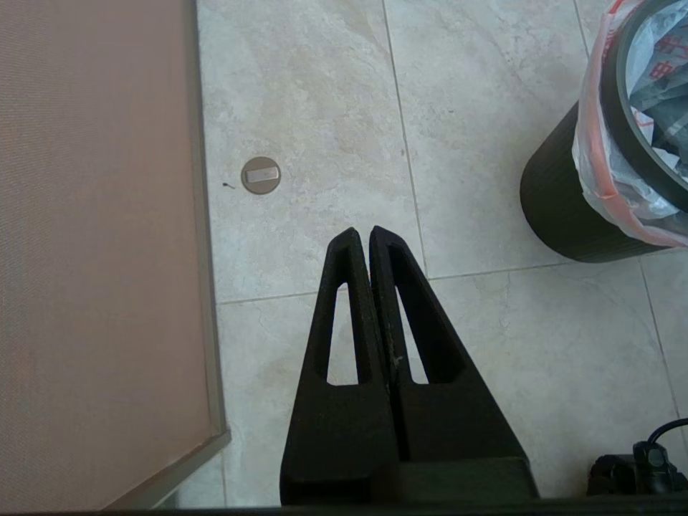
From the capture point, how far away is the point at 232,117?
70.7 cm

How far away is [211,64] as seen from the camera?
2.379ft

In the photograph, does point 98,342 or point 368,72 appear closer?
point 98,342

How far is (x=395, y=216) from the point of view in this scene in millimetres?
683

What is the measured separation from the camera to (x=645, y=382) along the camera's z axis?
64.3 centimetres

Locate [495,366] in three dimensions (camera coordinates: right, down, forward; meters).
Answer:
(0.204, 0.147, 0.638)

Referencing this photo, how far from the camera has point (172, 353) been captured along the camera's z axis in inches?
20.19

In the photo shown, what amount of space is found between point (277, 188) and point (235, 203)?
66 mm

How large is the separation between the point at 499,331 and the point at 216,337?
1.283 feet

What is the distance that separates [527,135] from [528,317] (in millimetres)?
270

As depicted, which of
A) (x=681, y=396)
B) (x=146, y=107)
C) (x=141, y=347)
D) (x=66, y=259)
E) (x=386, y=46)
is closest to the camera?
(x=66, y=259)

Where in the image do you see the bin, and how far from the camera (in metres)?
(557, 208), 0.586 metres

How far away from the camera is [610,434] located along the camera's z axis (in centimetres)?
62.1

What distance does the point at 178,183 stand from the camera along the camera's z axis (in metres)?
0.57

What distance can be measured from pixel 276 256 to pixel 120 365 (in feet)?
0.98

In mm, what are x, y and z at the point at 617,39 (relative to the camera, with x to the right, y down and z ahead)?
(253, -203, 442)

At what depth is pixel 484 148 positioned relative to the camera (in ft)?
2.30
